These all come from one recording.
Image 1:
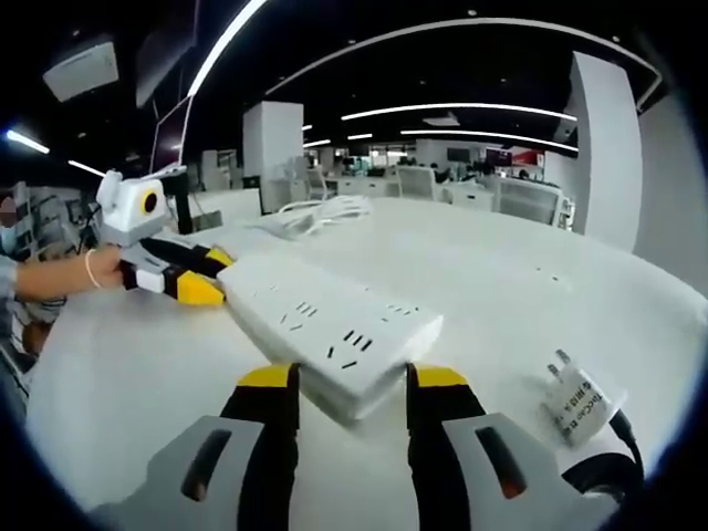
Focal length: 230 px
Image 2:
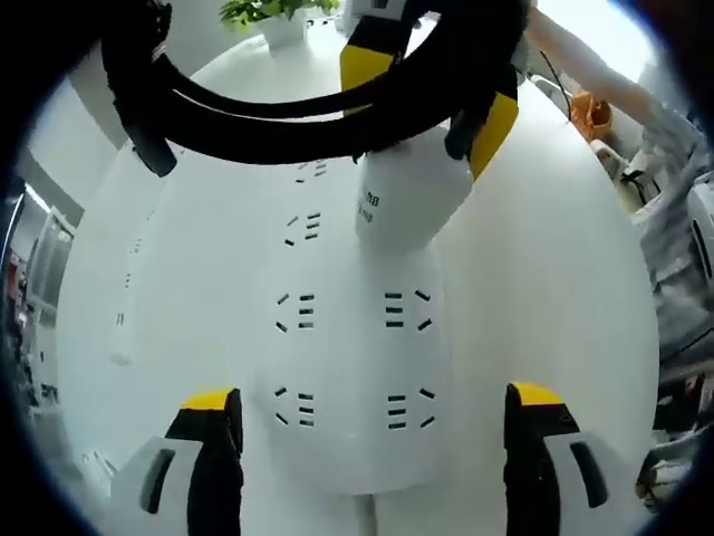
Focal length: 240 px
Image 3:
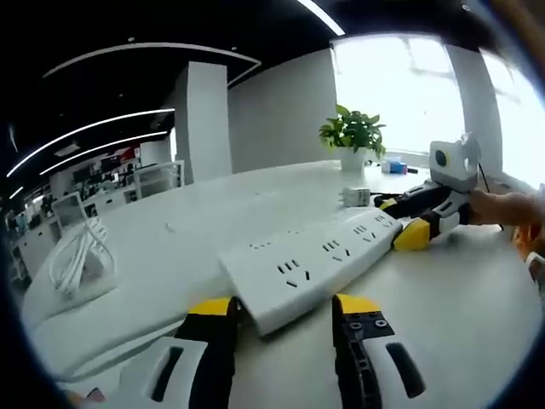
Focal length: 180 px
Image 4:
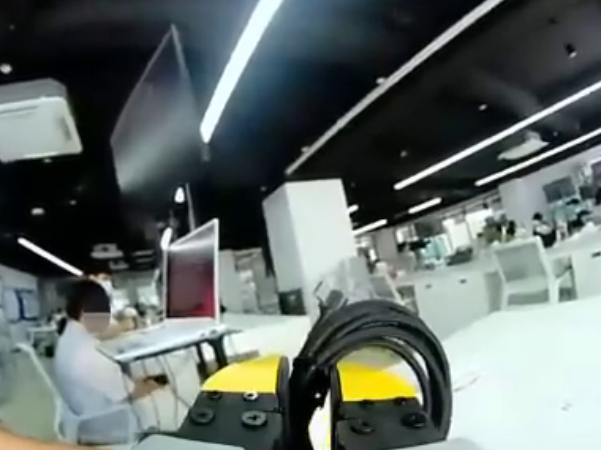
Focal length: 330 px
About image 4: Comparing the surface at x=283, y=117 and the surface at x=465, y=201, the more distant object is the surface at x=465, y=201.
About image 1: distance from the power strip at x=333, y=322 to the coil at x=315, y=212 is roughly 34.5 centimeters
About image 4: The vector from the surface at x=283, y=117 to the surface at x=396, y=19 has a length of 163.0 centimeters.
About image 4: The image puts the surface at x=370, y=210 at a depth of 527.5 centimeters.
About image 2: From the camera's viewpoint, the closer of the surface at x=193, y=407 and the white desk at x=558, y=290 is the surface at x=193, y=407.
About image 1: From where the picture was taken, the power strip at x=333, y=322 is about 14.2 centimeters away.
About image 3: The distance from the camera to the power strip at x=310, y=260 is 12.6 centimeters.
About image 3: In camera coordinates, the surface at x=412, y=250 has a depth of 17.1 centimeters.
